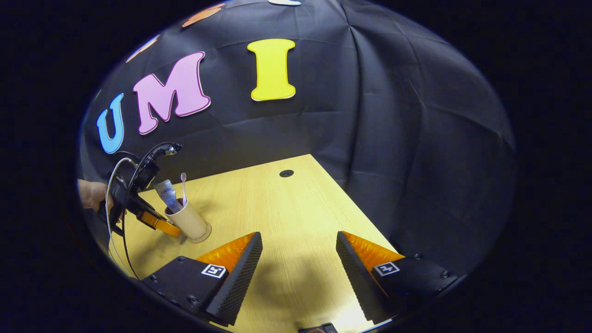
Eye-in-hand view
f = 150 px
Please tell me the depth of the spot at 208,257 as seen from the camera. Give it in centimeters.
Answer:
8.2 cm or so.
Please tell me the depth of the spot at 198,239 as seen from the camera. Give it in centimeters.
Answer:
28.3 cm or so.
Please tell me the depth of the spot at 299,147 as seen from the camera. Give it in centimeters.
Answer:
65.8 cm or so.
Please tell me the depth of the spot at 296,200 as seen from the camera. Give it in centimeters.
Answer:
40.9 cm or so.
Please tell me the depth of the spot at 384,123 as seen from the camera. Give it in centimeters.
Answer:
47.1 cm or so.
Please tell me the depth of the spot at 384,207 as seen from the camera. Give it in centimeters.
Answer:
58.6 cm or so.
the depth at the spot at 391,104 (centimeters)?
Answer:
The spot at 391,104 sits about 42.2 cm away.
